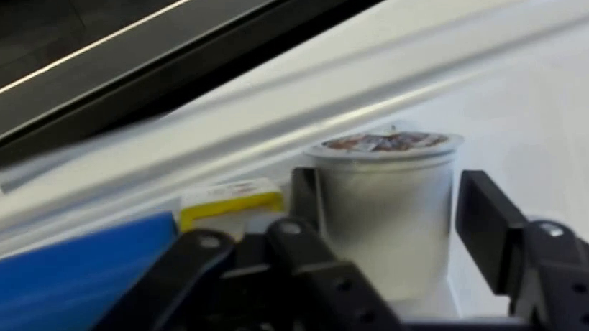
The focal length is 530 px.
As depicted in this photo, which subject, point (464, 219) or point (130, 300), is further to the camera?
point (464, 219)

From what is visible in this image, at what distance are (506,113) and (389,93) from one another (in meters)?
0.05

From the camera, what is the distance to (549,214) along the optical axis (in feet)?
0.72

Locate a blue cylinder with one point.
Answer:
(64, 290)

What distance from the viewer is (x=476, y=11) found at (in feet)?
0.69

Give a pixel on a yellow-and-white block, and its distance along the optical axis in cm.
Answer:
[230, 202], 16.0 cm

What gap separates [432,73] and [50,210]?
0.485 ft

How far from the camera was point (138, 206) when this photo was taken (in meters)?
0.18

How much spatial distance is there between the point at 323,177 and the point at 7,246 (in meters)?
0.11

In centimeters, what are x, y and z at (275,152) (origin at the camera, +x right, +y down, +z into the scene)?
(-0.7, -0.5, 18.8)

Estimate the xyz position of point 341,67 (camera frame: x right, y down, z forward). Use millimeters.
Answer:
(18, -37, 198)

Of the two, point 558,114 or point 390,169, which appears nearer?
point 390,169

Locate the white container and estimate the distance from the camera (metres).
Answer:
[387,224], 0.151 metres

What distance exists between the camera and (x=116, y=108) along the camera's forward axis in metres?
0.27

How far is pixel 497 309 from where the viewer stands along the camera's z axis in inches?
8.47

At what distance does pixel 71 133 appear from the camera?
0.852 feet

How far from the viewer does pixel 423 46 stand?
20.5 cm

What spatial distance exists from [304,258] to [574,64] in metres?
0.17

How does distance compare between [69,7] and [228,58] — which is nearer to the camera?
[228,58]

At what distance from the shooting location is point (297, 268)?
0.10 m
